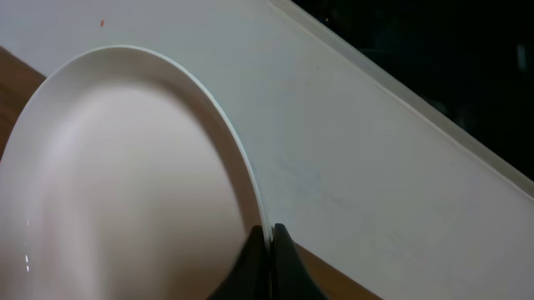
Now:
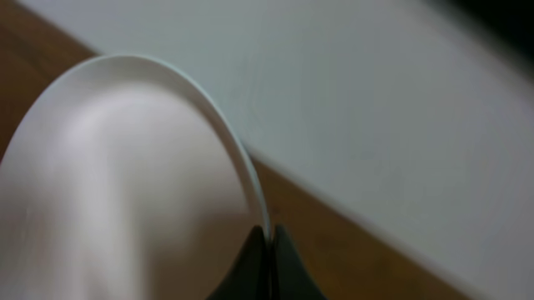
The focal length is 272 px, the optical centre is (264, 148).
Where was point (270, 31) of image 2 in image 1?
[249, 105]
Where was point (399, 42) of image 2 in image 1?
[357, 119]
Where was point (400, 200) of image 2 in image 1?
[367, 257]
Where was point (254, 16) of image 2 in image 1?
[235, 92]
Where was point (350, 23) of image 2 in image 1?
[317, 103]
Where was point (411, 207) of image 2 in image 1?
[377, 264]
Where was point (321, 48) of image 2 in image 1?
[293, 121]
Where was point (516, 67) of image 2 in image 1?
[449, 144]
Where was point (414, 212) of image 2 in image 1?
[380, 269]
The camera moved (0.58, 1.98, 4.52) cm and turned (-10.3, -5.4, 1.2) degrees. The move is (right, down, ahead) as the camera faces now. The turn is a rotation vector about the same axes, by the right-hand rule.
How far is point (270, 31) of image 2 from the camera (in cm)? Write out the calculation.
Match in image 1: (249, 105)
Lens distortion: small
With the camera's turn undone = (249, 105) rotated by (10.3, 5.4, -1.2) degrees = (273, 53)
Disparity in y = 53 - 31 = 22 px
Pixels from centre = 53 - 148 = -95 px
Depth = (focal length * move down - pixels from centre * move ahead) / disparity = (272 * 1.98 - (-95) * 4.52) / 22 = (538.56 - (-429.4)) / 22 = 967.96 / 22 = 44.0 cm
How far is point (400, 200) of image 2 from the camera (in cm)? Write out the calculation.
Match in image 1: (367, 257)
Lens distortion: small
With the camera's turn undone = (367, 257) rotated by (10.3, 5.4, -1.2) degrees = (393, 204)
Disparity in x = 393 - 400 = -7 px, too small to triangulate
Depth ≈ 55.2 cm
